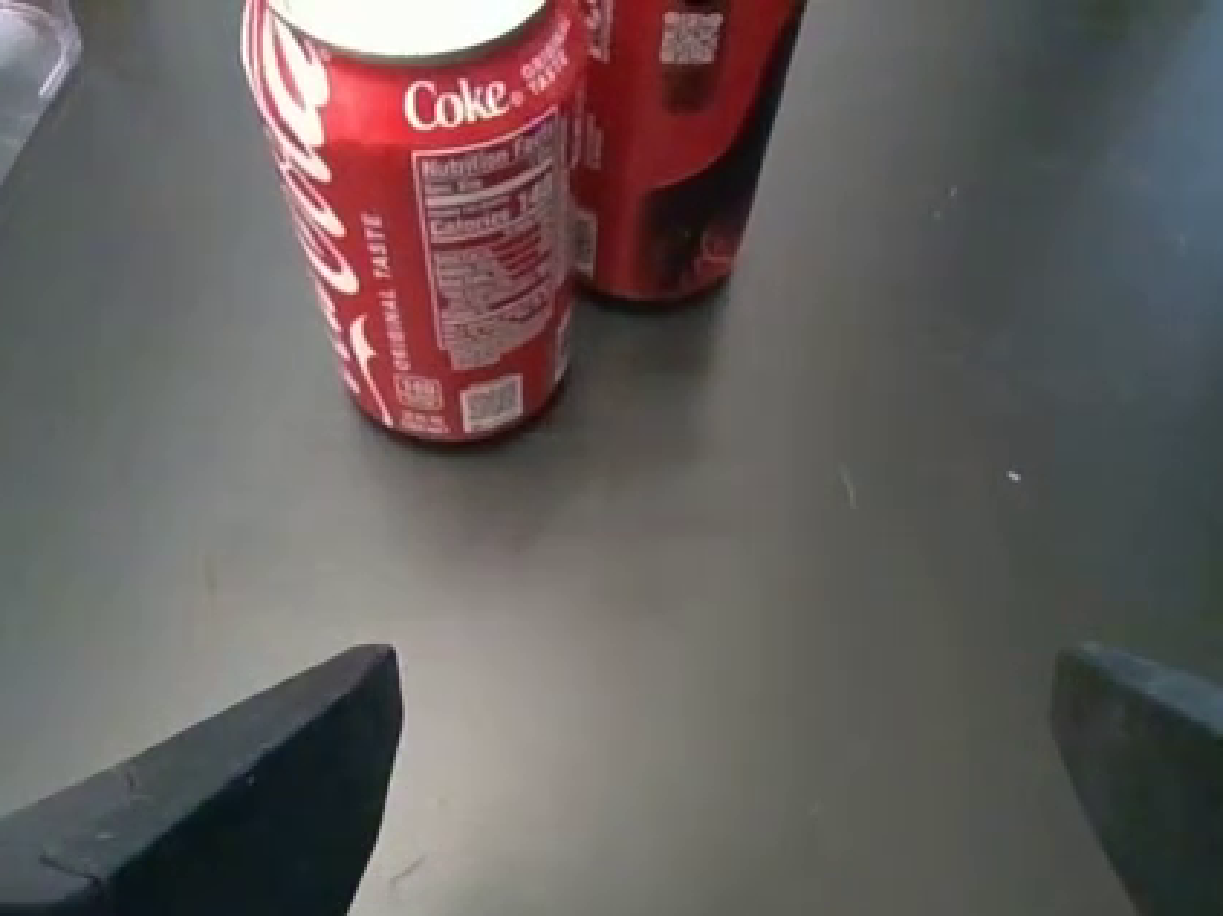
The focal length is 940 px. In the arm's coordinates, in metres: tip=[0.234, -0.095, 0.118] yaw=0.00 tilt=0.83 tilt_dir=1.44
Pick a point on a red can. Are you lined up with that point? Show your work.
Red can: pixel (417, 91)
Where the gripper would land if lowered straight down: (617, 850)
Error right in the picture ≈ -0.048 m
Error up in the picture ≈ 0.107 m
Picture right, in the arm's axes = (cos(yaw), sin(yaw)) = (cos(0.00), sin(0.00)) = (1.000, 0.000)
Picture up, in the arm's axes = (-sin(yaw), cos(yaw)) = (0.000, 1.000)
Move = error right × picture right + error up × picture up = -0.048 × (1.000, 0.000) + 0.107 × (0.000, 1.000) = (-0.048, 0.107) m
Goal = tip + move = (0.234, -0.095) + (-0.048, 0.107) = (0.186, 0.012) m
Distance to move = √((-0.048)² + 0.107²) = 0.117 m
Lined up (within 0.02 m)? 0.117 ≥ 0.02, so no
